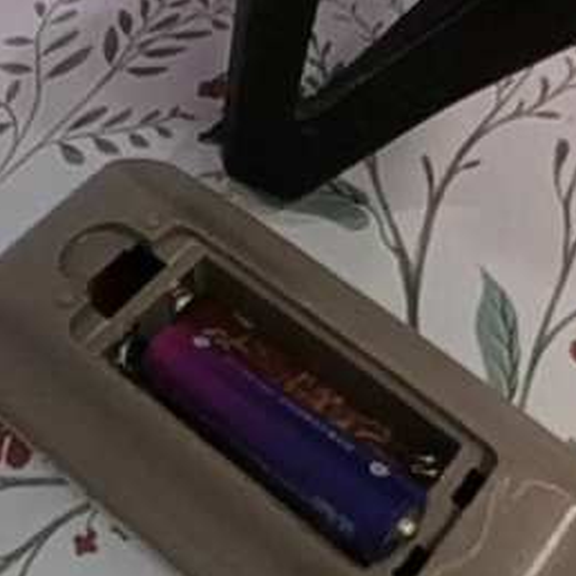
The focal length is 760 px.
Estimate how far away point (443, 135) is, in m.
0.146
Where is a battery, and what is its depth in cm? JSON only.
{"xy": [365, 505], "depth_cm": 8.9}
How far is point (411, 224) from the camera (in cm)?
13.6
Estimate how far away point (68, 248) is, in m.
0.108
